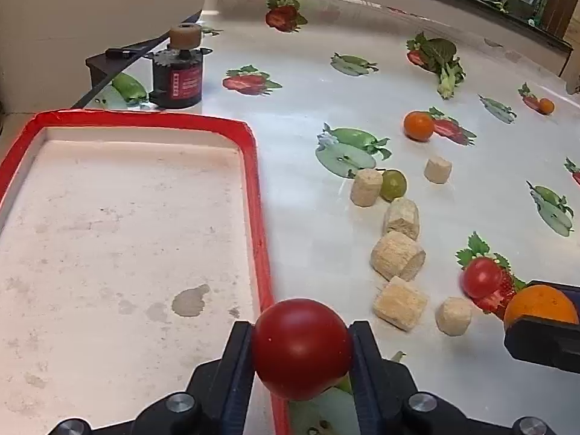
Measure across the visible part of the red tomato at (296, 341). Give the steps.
Actual size ~ 3.1 cm
Edge pixels: (277, 302), (322, 391)
Apparent size = sqrt((322 - 277)**2 + (391 - 302)**2) = 100 px
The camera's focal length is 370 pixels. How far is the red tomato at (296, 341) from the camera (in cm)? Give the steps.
Depth = focal length * actual size / apparent size = 370 * 3.1 / 100 = 11.5 cm
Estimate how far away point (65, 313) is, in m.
0.194
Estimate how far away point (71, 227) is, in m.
0.235
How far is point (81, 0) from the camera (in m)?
1.163
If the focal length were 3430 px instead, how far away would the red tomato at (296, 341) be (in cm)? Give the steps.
Depth = focal length * actual size / apparent size = 3430 * 3.1 / 100 = 106.3 cm
